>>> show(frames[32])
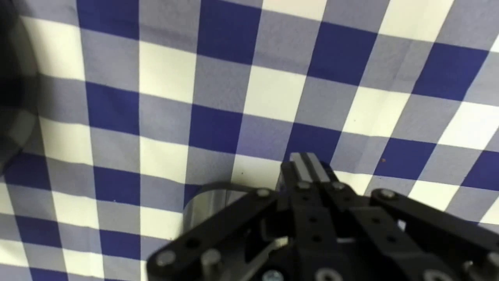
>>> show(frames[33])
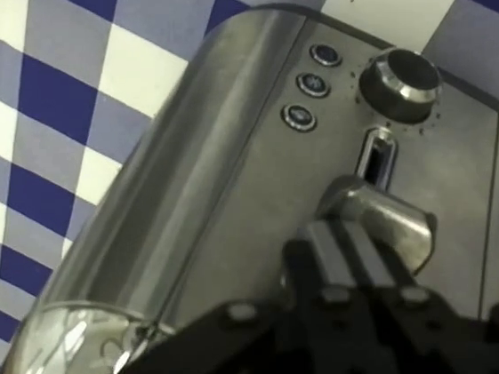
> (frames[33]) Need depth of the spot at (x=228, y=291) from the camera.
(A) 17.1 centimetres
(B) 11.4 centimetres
(A)
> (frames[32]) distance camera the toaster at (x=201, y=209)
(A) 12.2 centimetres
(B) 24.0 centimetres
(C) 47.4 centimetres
(B)
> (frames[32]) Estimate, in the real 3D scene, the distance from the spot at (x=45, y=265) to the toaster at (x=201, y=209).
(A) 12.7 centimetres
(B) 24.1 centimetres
(B)
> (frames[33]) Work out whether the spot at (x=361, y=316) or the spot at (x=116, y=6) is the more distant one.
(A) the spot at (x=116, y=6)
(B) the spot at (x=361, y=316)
(A)
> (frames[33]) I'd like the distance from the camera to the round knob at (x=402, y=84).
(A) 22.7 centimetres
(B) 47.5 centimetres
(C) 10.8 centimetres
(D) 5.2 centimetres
(A)
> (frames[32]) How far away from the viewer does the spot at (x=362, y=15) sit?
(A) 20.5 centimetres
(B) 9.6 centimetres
(A)
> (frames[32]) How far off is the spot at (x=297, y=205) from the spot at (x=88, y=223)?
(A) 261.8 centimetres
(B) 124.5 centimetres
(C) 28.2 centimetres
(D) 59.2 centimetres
(C)
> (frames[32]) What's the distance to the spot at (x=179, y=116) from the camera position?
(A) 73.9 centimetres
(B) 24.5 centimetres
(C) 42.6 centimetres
(B)
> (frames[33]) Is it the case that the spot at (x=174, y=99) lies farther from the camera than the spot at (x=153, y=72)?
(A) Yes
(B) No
(B)
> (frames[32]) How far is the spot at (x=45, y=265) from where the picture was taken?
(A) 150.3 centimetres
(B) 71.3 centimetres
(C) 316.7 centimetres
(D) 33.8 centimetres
(D)
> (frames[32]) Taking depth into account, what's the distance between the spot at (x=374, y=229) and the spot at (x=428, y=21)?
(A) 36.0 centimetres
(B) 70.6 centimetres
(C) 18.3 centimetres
(C)
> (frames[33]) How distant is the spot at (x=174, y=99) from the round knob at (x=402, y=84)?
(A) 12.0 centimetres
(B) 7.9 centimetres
(B)
